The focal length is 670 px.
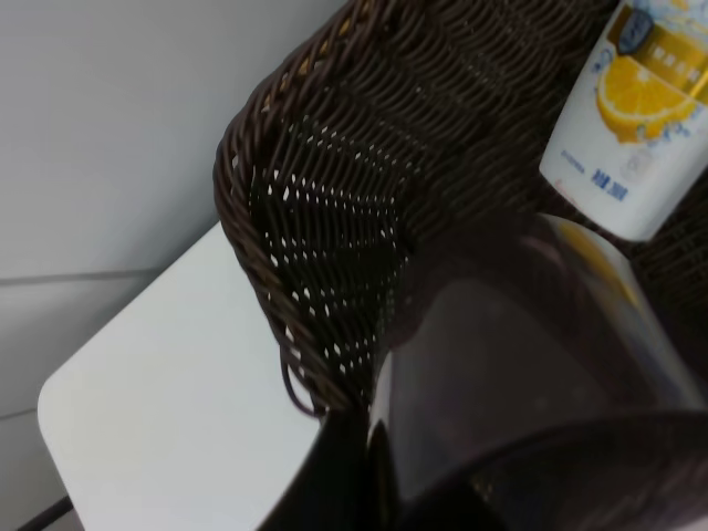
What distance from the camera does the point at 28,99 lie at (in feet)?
0.83

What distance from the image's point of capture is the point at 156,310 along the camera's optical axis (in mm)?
412

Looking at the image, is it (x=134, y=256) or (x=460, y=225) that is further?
(x=134, y=256)

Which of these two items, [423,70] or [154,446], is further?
[154,446]

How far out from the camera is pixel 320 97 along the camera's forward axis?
0.26 m

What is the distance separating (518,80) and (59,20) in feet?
0.58

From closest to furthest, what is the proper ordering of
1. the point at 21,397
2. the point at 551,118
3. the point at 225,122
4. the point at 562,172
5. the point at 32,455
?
the point at 562,172, the point at 551,118, the point at 225,122, the point at 21,397, the point at 32,455

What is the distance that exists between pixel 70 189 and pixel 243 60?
0.10 m

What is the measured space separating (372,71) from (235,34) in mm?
75

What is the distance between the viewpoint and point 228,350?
1.268ft

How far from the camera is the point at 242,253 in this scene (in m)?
0.26

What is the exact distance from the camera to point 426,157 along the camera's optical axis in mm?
313

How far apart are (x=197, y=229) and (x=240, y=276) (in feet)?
0.20

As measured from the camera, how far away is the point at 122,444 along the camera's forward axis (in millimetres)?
428

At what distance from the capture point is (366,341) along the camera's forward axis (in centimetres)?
27.1

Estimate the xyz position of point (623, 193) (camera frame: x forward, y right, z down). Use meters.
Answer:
(0.241, 0.096, -0.024)

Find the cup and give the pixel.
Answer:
(520, 365)

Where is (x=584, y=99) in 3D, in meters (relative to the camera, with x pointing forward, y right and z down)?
(0.251, 0.085, -0.060)
